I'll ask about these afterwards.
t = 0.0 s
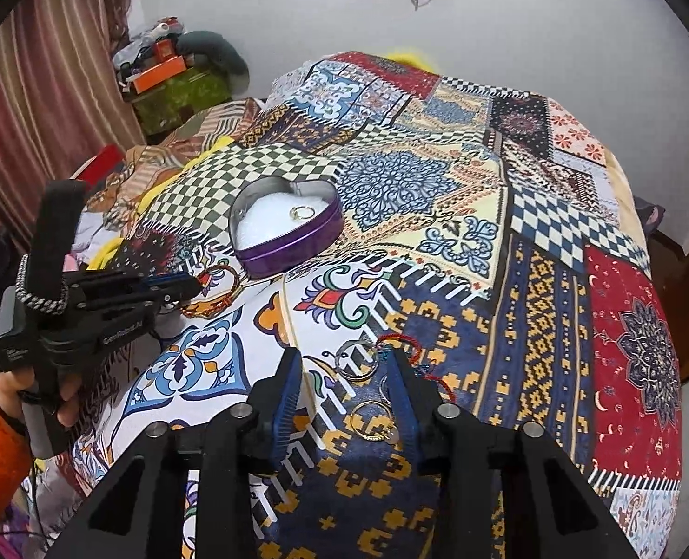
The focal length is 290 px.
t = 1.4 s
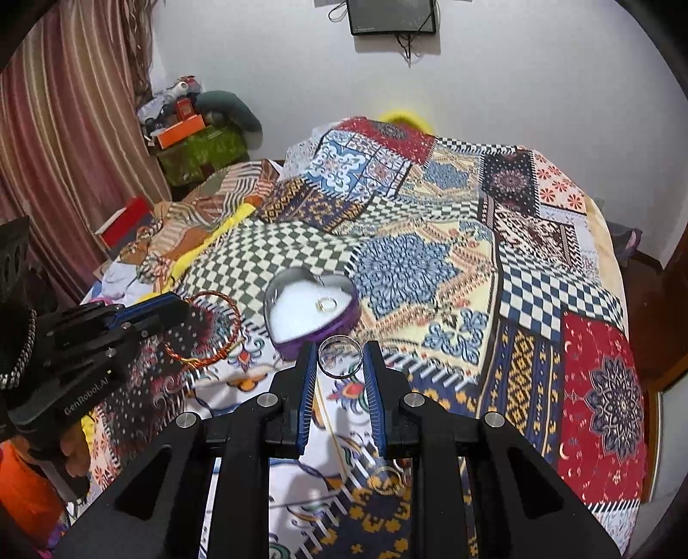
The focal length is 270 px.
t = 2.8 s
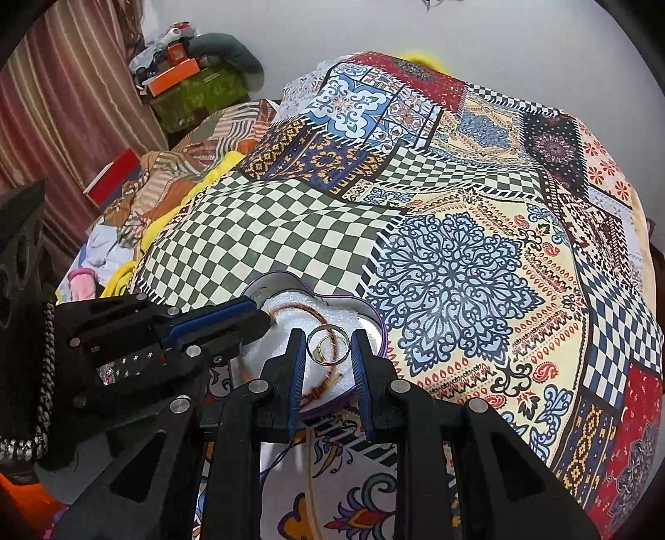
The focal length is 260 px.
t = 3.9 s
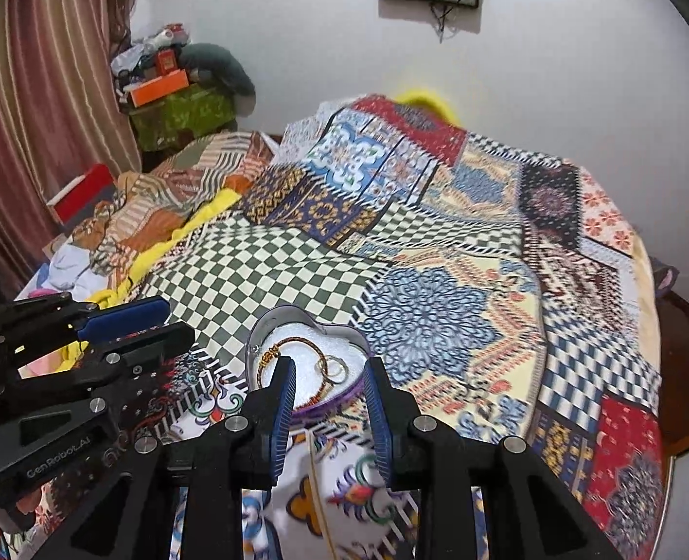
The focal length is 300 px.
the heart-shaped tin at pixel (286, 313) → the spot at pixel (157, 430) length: 15.6 cm
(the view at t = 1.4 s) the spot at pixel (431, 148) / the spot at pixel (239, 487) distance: 77.0 cm
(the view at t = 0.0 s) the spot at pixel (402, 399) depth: 8.5 cm
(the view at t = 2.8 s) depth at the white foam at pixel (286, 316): 16.8 cm
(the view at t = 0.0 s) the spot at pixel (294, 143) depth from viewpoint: 38.3 cm
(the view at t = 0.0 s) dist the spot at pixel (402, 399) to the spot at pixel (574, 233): 24.5 cm
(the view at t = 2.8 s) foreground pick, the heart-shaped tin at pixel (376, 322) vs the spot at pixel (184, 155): the heart-shaped tin at pixel (376, 322)
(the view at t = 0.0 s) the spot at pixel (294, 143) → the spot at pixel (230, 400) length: 36.5 cm
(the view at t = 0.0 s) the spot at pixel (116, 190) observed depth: 64.8 cm
